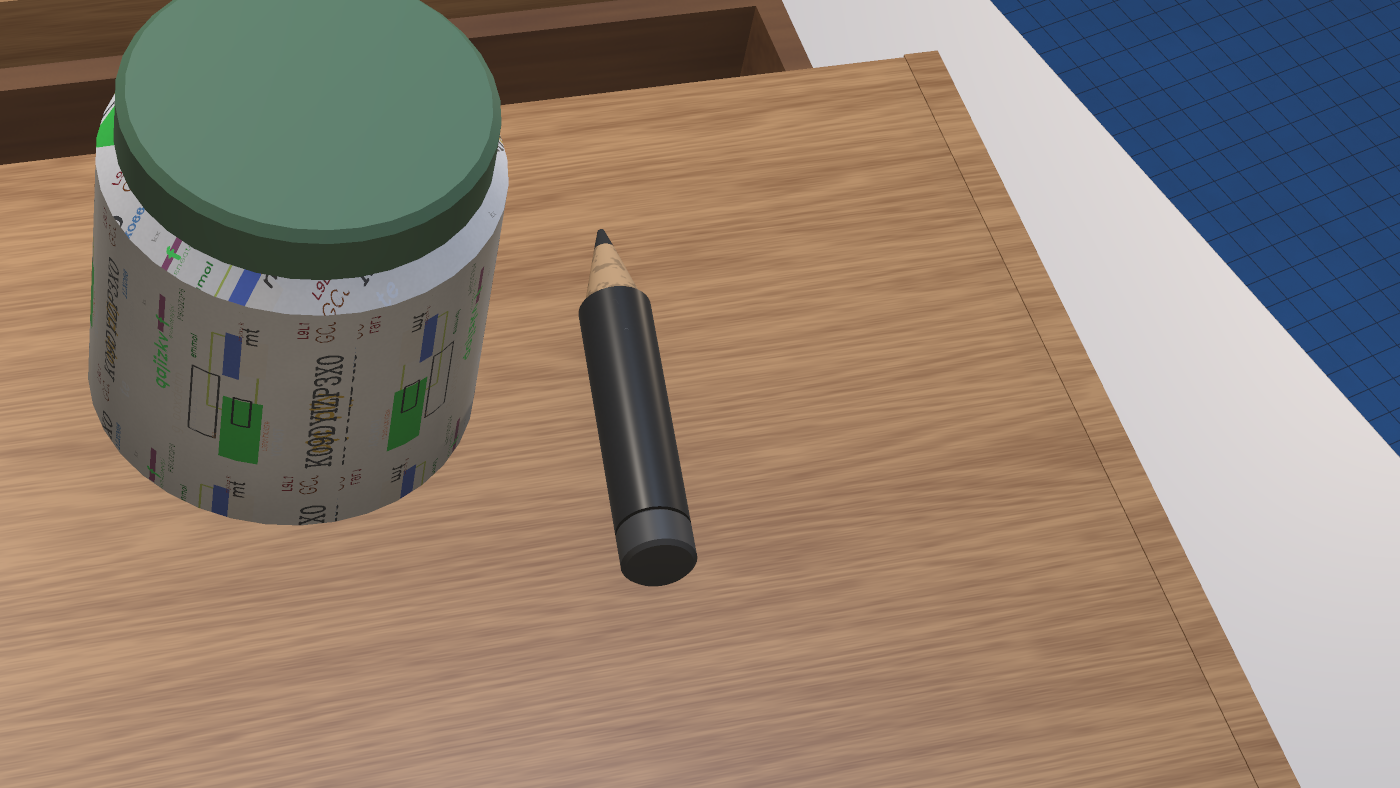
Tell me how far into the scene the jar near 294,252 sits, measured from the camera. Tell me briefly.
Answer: The camera is 71.7 centimeters from the jar near 294,252.
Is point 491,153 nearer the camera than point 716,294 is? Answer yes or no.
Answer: Yes
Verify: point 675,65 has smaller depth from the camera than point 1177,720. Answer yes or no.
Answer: No
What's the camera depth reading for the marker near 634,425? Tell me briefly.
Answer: Approximately 79.9 centimeters.
